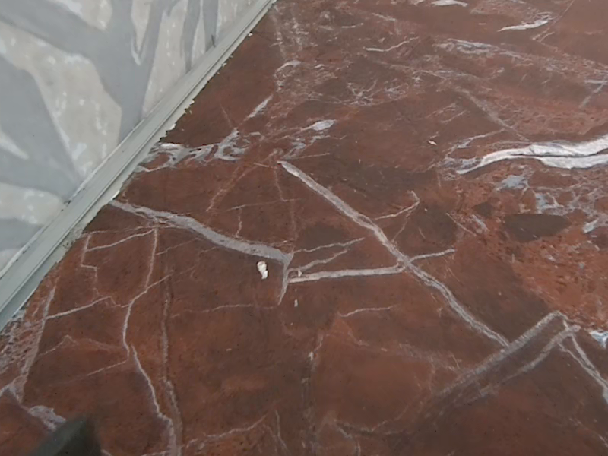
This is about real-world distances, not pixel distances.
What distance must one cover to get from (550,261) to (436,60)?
5.76 inches

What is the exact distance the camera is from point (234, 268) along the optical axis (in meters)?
0.238

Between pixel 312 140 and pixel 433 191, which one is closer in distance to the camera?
pixel 433 191

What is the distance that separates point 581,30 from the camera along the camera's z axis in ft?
0.959

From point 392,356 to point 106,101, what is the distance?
0.886 ft

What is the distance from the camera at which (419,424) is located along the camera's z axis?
7.19 inches

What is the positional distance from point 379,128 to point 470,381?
0.136 metres

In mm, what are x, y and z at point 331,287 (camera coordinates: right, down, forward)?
(13, 22, 222)

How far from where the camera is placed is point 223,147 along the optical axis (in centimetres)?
28.8

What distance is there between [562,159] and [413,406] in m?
0.135

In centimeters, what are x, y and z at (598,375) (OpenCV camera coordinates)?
(10.5, 4.8, 17.8)

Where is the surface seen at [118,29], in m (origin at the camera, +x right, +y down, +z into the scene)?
(-0.127, -0.131, 0.359)

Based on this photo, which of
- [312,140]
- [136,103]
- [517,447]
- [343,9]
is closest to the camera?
[517,447]

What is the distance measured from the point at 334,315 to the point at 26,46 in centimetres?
23.7

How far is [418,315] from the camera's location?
0.206 meters

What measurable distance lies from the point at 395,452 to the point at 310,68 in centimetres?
21.6

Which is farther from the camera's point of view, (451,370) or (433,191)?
(433,191)

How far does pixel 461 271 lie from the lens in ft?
0.698

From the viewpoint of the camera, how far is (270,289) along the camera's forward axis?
0.228 m

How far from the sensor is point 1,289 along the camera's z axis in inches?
12.51

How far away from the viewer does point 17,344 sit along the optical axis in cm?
23.6

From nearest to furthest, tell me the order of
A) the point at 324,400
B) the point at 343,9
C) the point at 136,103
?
the point at 324,400 → the point at 343,9 → the point at 136,103

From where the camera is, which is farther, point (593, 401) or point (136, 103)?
point (136, 103)
